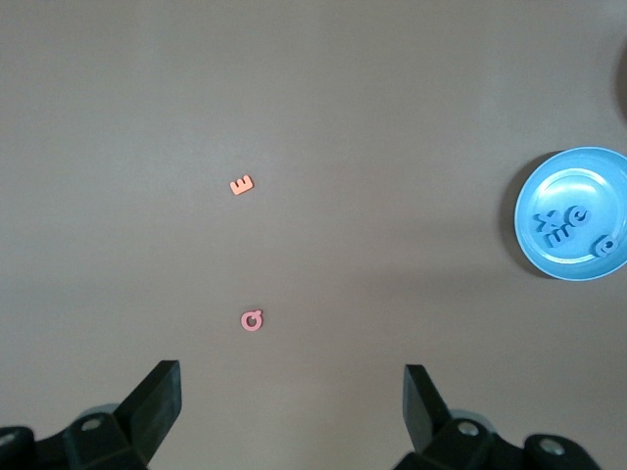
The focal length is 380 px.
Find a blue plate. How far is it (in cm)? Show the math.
Location: (572, 214)
Opposite edges: (570, 149), (570, 280)
Apparent size = 280 - 149 = 131 px
Actual size: about 19.4 cm
Depth = focal length * actual size / apparent size = 380 * 19.4 / 131 = 56.3 cm
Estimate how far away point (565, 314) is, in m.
0.60
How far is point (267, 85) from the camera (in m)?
0.57
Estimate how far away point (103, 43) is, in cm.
57.4
